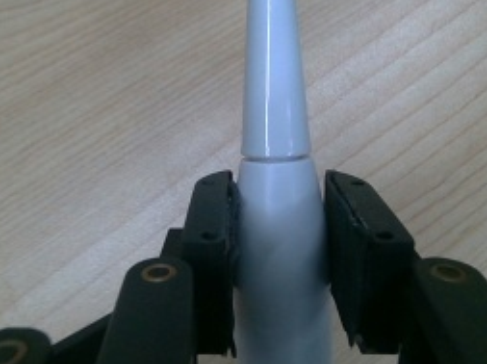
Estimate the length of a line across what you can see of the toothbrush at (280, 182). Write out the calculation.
Actual span: about 1.7 cm
Endpoints: (237, 184), (316, 181)
Apparent span = sqrt((316 - 237)^2 + (184 - 181)^2) = 79 px
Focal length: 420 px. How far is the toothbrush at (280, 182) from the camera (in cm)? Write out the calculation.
Depth = focal length * actual span / apparent span = 420 * 1.7 / 79 = 9.0 cm
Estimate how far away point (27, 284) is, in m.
0.152
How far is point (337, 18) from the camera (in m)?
0.157
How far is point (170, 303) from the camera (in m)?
0.064
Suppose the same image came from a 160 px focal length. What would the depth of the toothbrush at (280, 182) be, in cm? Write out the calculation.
Depth = focal length * actual span / apparent span = 160 * 1.7 / 79 = 3.4 cm
